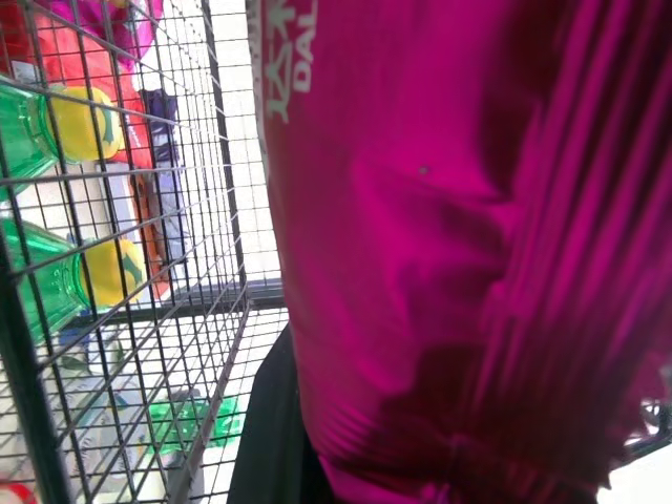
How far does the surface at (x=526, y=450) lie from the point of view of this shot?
4.8 cm

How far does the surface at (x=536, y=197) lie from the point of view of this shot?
4.3 cm

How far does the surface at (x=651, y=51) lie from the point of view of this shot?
3.6 cm

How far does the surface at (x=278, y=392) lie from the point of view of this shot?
7.0 cm

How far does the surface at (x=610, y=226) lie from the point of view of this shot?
4.0 cm

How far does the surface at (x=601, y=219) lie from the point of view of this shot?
4.1 cm

